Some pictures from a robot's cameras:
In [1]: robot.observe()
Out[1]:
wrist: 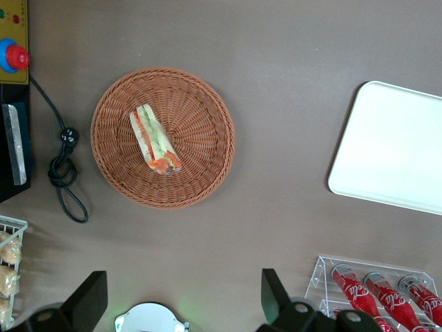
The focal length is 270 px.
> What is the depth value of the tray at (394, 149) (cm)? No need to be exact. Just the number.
61
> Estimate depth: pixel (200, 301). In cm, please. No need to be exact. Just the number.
70
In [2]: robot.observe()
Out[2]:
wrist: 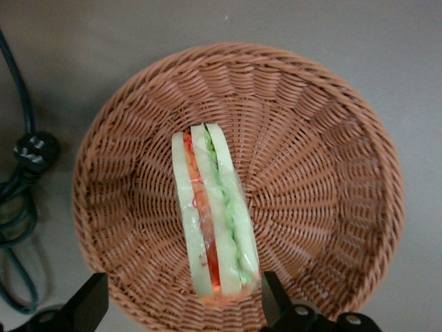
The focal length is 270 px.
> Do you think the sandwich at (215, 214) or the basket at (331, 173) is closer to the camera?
sandwich
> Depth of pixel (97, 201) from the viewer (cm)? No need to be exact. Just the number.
25
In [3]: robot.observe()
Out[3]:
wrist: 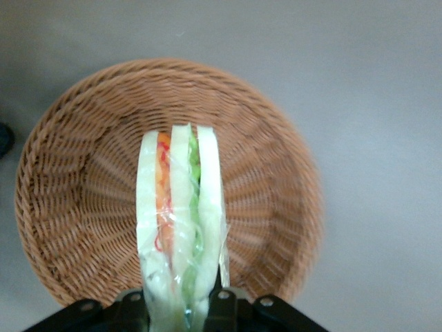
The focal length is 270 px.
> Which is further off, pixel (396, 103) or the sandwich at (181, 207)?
pixel (396, 103)
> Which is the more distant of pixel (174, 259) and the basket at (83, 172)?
basket at (83, 172)
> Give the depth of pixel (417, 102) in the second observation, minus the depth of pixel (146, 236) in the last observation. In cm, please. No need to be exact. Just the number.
13
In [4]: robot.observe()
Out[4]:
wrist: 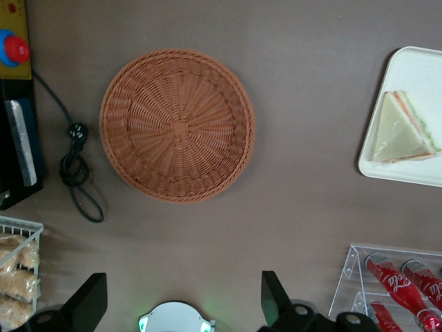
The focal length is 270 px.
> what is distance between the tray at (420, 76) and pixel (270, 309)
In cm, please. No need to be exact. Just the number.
60
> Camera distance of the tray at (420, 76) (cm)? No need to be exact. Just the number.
52
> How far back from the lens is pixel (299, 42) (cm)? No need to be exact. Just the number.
51
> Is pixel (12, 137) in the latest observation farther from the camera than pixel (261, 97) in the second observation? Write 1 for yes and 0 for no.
1
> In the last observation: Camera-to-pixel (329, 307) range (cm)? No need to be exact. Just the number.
68
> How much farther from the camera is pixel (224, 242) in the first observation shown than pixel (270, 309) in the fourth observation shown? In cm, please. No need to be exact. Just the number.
54
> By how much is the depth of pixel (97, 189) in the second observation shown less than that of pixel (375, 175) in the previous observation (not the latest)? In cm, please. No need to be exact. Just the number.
4
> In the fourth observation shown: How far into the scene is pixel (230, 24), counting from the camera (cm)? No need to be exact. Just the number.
50
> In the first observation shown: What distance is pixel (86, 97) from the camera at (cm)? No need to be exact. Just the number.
57
